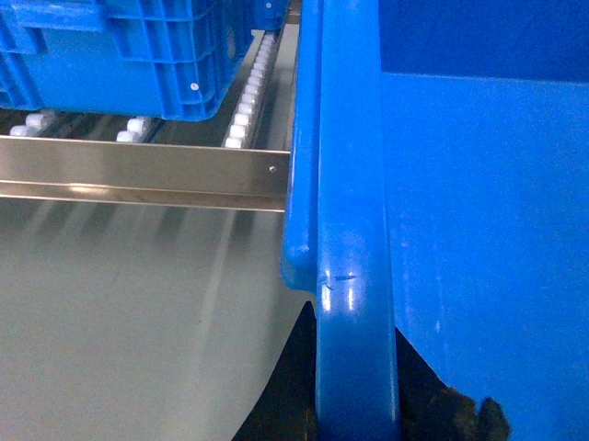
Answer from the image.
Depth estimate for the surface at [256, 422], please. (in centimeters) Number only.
5.9
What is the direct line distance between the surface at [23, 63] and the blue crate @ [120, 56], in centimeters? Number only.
13.2
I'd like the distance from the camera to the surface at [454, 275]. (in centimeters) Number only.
23.5
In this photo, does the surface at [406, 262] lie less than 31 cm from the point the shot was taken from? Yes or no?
yes
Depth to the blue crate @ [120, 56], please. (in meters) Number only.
0.460
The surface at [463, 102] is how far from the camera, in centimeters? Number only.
28.7
